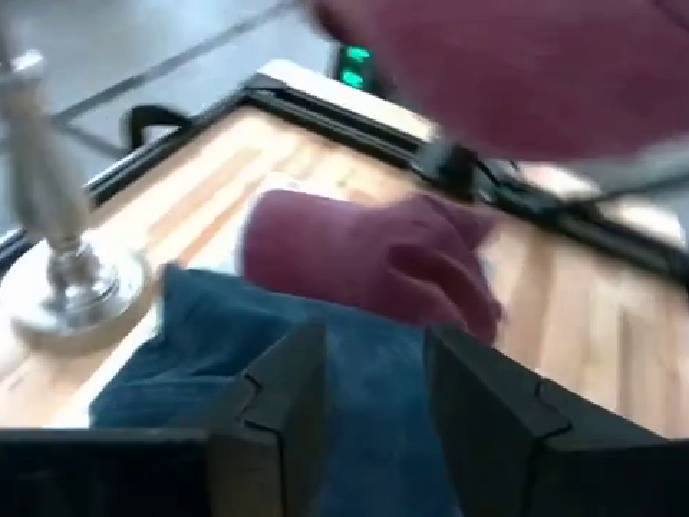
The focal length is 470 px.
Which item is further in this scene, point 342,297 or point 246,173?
point 246,173

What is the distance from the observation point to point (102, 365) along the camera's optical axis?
431 mm

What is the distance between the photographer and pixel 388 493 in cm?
22.1

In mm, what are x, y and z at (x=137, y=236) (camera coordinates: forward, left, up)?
(549, 248, 26)

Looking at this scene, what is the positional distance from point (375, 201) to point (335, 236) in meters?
0.347

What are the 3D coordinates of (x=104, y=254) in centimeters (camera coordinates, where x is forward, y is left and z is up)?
(46.5, 24.5, 0.4)

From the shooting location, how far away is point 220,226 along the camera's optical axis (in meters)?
0.587

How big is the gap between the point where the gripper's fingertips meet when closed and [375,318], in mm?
191

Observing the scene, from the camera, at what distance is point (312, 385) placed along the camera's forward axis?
3.24 inches

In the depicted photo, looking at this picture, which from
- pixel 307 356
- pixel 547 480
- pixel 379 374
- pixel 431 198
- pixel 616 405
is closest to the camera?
pixel 547 480

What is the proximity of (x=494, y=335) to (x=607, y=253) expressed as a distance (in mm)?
479

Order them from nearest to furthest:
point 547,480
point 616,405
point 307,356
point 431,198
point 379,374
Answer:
point 547,480 < point 307,356 < point 379,374 < point 431,198 < point 616,405

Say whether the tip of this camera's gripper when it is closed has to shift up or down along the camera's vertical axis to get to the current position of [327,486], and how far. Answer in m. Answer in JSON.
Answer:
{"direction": "down", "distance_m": 0.088}

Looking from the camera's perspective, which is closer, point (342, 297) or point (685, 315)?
point (342, 297)

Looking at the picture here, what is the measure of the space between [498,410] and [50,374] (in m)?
0.462

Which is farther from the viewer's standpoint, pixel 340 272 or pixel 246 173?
pixel 246 173

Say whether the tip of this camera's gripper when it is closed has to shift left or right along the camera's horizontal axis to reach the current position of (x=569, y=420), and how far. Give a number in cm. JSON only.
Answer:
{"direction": "right", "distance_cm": 2.2}

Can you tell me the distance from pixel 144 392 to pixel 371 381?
119mm

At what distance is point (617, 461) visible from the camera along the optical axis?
45mm

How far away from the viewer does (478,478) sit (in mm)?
76

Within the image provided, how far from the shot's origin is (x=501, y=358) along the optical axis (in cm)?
8.4

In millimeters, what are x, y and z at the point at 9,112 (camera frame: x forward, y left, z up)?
(305, 226, 98)

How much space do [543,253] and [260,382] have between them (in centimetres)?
67.1

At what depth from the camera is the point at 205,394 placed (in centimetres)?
22.5

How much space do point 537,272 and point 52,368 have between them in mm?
583

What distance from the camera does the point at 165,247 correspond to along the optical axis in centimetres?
54.5

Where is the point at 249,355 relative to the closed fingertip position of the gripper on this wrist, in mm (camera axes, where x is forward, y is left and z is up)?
(133, 57, -31)
